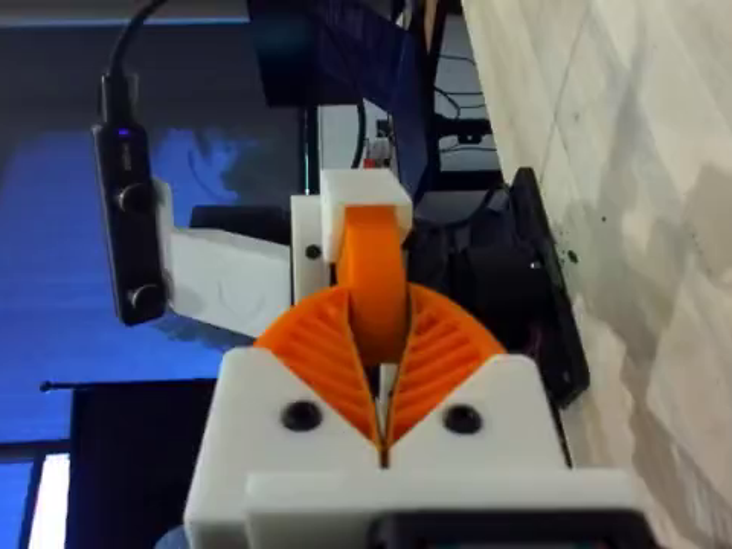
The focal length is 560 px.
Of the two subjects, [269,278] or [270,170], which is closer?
[269,278]

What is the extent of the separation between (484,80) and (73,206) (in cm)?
263.8

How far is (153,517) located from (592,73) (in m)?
1.49

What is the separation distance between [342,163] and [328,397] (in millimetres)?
2564

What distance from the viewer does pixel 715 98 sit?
9.90 inches

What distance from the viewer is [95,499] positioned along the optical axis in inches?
57.26

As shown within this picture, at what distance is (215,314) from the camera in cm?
33.7

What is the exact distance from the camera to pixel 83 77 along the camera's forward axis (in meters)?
3.09

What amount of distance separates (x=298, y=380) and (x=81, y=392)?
1.68m

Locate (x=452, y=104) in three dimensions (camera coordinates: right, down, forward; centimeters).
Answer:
(38.1, -75.2, 245.0)

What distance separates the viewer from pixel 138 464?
1499 mm

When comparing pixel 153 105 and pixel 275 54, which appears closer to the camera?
pixel 275 54

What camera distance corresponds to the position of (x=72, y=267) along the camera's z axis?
261.2 centimetres

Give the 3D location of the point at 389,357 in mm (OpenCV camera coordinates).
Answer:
(7, 24, 162)

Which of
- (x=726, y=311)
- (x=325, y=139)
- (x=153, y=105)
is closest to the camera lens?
(x=726, y=311)

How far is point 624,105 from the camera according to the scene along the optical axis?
0.33 meters

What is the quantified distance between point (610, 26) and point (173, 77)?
311.2 centimetres

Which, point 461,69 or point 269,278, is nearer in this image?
point 269,278

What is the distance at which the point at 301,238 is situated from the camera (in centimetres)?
28.0

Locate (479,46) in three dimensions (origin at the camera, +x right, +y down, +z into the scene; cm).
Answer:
(13.0, -26.0, 63.1)

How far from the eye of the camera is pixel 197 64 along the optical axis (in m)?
3.10

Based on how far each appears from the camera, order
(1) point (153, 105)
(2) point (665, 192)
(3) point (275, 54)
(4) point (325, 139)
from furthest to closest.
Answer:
(1) point (153, 105) → (4) point (325, 139) → (3) point (275, 54) → (2) point (665, 192)

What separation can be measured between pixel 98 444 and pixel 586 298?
4.896 ft
